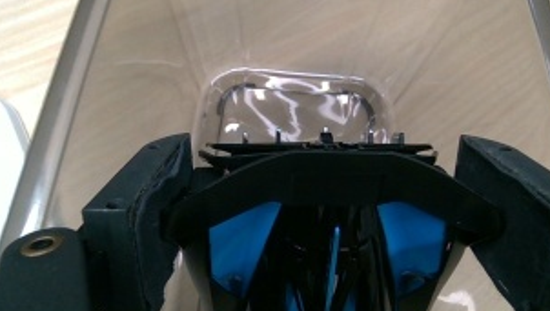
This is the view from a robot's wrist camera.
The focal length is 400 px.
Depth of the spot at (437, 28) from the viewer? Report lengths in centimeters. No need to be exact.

Estimated at 29cm.

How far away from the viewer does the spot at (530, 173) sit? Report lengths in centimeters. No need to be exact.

It's about 8cm away.

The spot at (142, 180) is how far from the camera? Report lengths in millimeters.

It's about 77mm away.

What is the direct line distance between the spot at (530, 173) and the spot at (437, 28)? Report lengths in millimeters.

I get 250mm.

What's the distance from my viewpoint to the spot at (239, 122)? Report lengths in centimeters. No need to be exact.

Somewhere near 26cm.

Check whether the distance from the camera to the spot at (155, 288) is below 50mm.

No.

